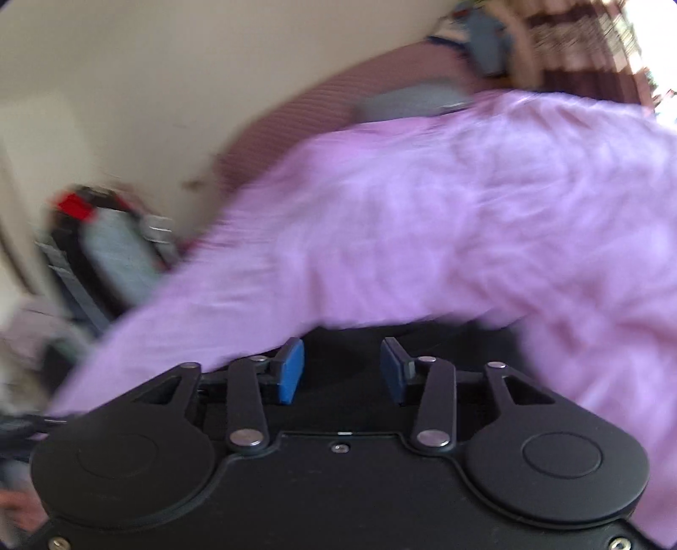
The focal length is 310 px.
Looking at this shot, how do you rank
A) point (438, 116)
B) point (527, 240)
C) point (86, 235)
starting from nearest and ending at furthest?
1. point (527, 240)
2. point (438, 116)
3. point (86, 235)

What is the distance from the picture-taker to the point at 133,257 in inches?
65.51

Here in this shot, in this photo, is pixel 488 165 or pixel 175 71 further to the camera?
pixel 175 71

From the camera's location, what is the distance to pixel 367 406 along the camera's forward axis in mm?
243

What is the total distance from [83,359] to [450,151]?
2240 millimetres

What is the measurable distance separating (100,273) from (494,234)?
7.290 ft

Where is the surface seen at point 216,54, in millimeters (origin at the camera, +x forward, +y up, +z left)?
(1805, 1620, 897)

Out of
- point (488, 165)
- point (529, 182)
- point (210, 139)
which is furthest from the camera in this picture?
point (210, 139)

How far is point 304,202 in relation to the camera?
112.4 cm

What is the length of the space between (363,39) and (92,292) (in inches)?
101.91

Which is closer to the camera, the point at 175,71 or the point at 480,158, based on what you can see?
the point at 480,158

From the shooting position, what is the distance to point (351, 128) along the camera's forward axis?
1.485m

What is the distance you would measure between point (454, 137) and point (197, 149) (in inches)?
79.97

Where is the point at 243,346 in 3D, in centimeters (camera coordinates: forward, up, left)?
(45.7, -11.3, 14.3)

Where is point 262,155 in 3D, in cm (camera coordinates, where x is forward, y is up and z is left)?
(189.7, 75.8, 48.6)

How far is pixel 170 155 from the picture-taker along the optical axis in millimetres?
2240

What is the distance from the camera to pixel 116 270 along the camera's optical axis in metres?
1.584

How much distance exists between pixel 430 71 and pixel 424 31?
449 millimetres

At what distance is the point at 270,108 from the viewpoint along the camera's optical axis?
6.564 feet

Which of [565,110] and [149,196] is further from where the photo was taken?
[149,196]

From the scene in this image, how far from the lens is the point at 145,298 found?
1.702 meters

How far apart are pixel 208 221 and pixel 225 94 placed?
1.076 metres

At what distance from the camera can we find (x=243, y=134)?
196.6 centimetres
